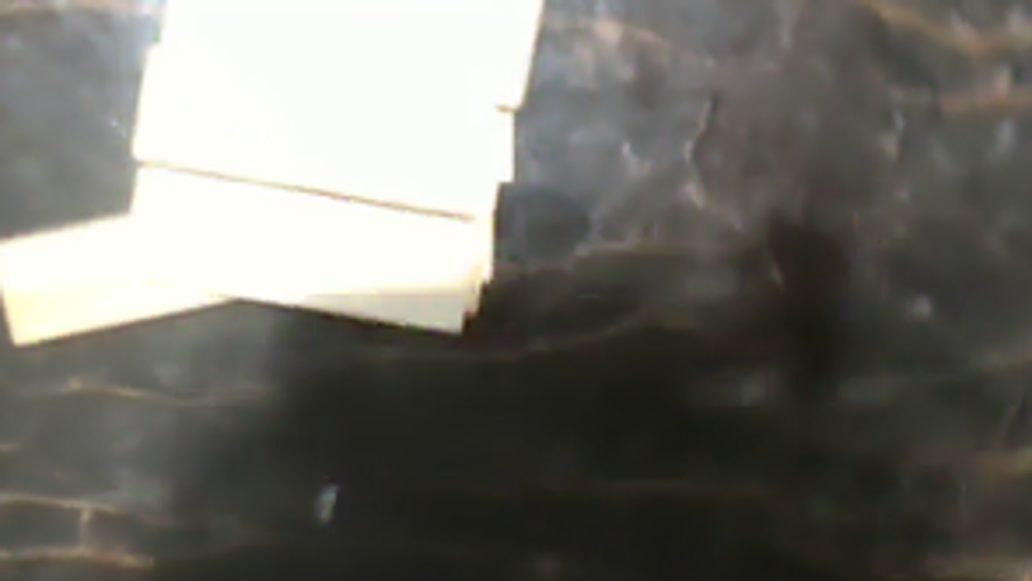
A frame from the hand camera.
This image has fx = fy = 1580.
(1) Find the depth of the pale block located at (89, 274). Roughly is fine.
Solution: 37 centimetres
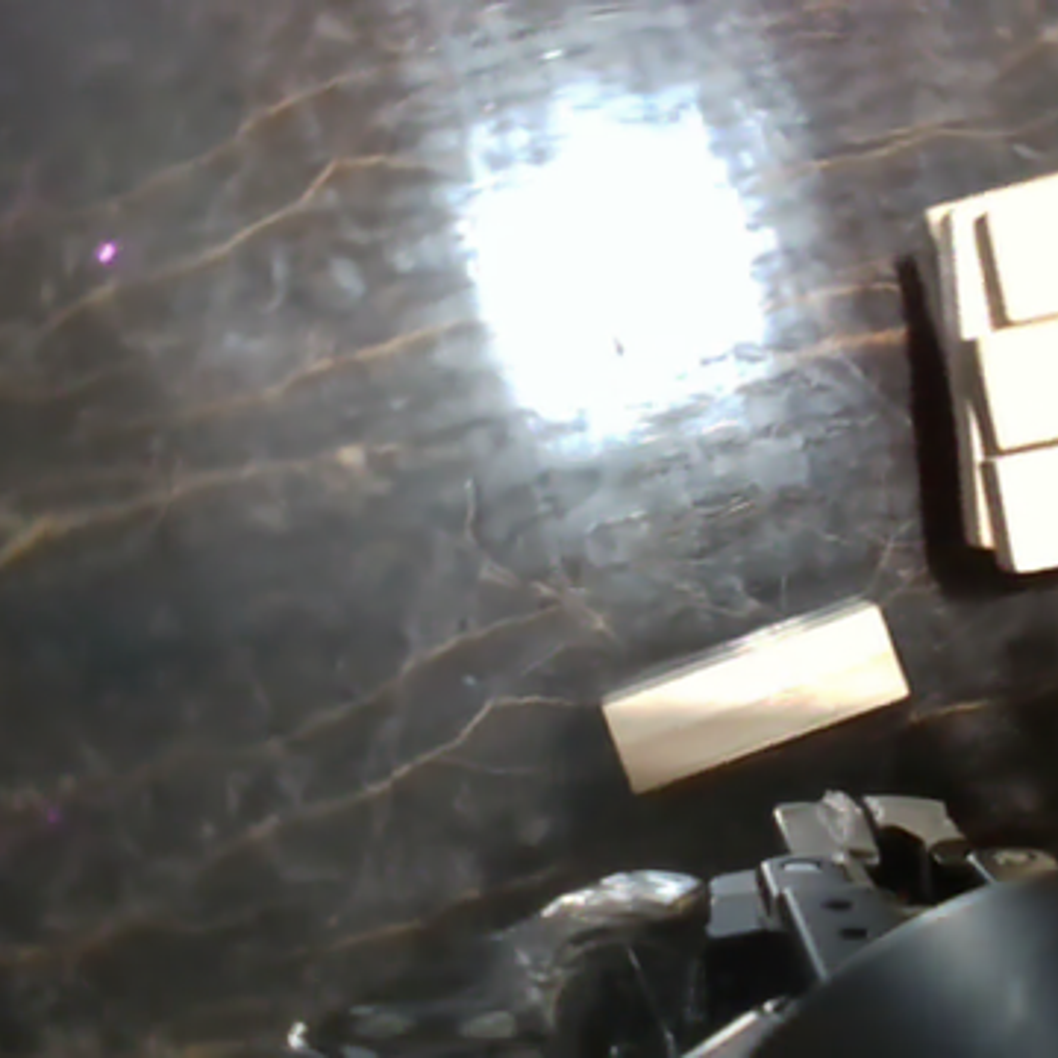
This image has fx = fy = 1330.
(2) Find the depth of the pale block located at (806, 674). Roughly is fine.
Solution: 34 centimetres
